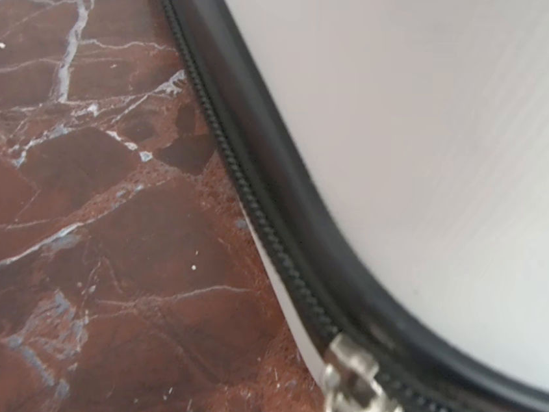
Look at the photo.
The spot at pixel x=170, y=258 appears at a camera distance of 201 mm.
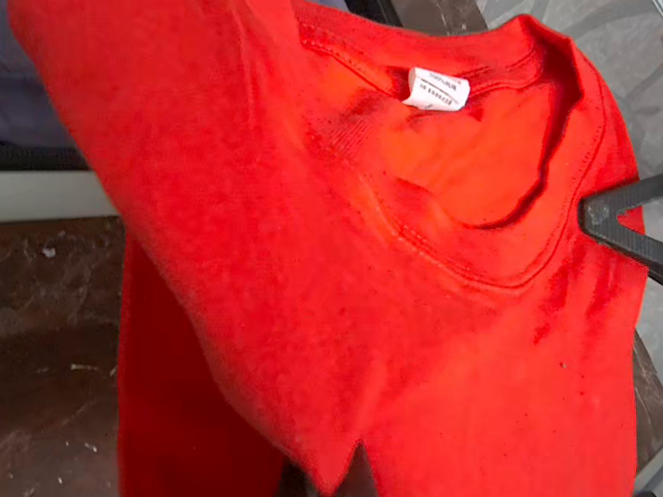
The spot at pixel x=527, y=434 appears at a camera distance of 170 mm.
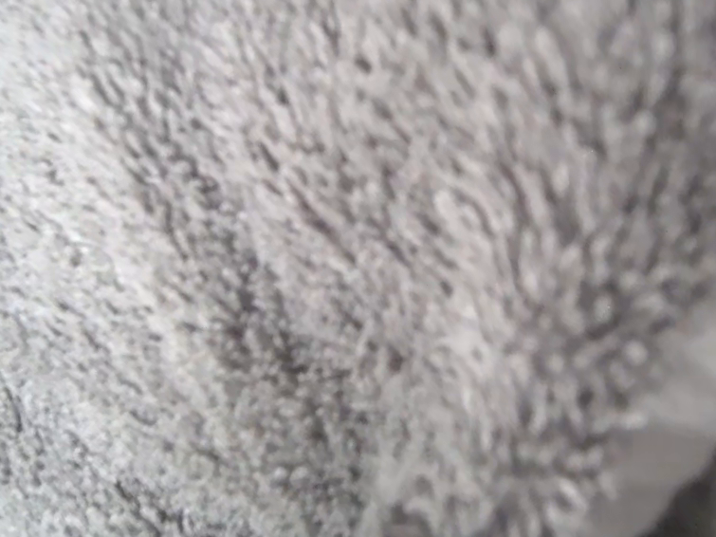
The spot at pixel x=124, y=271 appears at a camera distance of 102 mm.
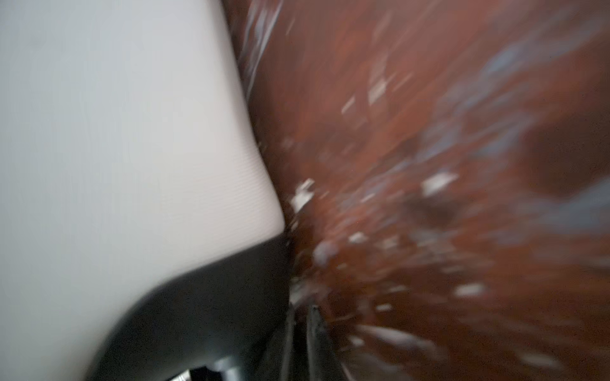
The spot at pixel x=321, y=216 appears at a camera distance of 84 mm.
